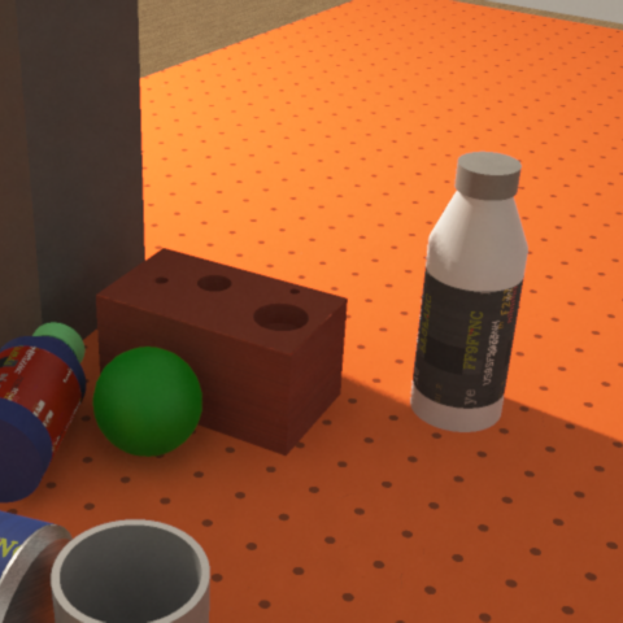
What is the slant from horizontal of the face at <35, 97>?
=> 90 degrees
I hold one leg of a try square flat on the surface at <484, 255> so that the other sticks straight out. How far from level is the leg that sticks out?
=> 22 degrees
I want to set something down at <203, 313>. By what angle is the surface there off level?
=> 0 degrees
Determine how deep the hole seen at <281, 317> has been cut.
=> 1.2 centimeters
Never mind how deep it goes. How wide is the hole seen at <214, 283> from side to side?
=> 1.9 centimeters
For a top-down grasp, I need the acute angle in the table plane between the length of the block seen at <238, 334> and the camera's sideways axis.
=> 26 degrees
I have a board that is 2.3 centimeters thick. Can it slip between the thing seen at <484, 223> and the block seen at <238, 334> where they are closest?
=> Yes
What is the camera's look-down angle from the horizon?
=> 30 degrees
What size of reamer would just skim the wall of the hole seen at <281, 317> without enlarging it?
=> 2.8 centimeters
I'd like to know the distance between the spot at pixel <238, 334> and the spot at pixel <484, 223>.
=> 13.0 centimeters
